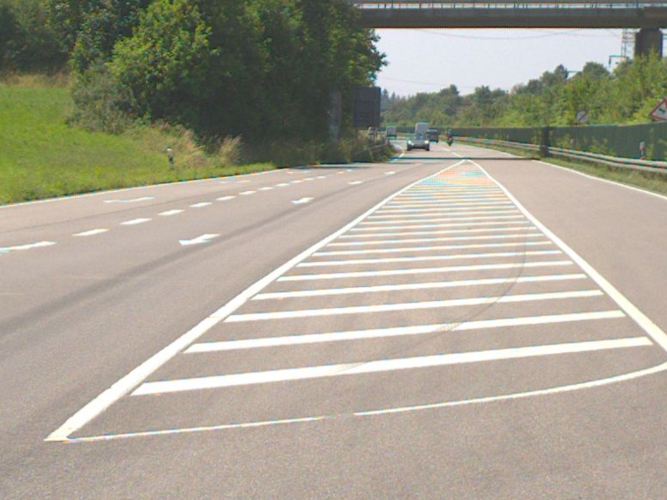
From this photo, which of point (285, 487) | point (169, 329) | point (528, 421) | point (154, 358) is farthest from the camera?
point (169, 329)

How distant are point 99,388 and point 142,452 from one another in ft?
11.8

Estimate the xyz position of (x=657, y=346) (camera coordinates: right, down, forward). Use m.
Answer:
(2.30, 0.68, 21.26)

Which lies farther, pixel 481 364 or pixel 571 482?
pixel 481 364

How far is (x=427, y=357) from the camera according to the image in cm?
2017

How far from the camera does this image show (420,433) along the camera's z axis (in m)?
15.2

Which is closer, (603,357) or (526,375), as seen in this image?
(526,375)

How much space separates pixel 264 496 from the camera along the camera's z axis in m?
12.7

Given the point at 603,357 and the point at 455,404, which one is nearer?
the point at 455,404

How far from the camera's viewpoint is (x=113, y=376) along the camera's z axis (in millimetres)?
18637

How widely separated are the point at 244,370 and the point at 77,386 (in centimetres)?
149

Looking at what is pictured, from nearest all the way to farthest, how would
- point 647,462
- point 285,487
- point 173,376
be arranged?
point 285,487 → point 647,462 → point 173,376

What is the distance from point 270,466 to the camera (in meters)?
13.8

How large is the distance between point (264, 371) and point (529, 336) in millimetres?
3878

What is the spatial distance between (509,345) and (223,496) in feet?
29.4

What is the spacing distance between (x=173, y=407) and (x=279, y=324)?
7.04m

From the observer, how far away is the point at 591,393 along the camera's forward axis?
1757 centimetres

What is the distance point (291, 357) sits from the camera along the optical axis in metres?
20.2

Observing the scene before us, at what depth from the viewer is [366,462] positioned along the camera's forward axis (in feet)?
45.6

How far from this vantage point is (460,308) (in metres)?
25.9

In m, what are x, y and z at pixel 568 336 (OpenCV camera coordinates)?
(1.76, 0.64, 22.39)

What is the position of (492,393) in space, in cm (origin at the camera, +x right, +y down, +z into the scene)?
(93, 83, 1744)

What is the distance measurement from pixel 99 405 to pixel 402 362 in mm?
3537
